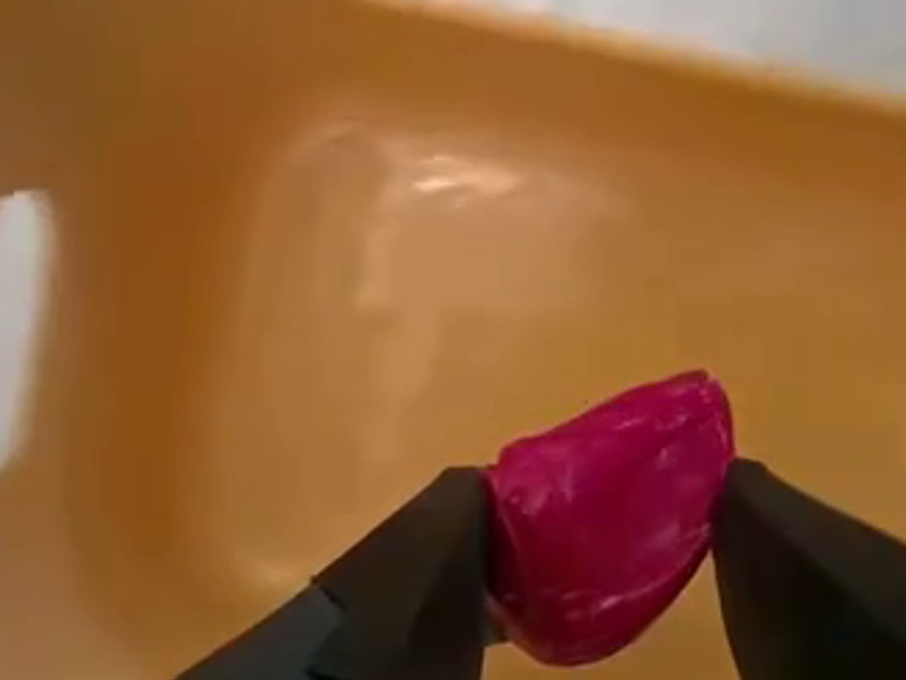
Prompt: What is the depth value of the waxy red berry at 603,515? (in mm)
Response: The depth is 98 millimetres.

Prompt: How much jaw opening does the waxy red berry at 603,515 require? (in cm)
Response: That'd be about 2.9 centimetres.

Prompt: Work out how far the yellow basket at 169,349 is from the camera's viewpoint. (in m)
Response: The depth is 0.186 metres.

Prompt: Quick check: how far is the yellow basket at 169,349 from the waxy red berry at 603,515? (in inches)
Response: 4.8 inches or so.

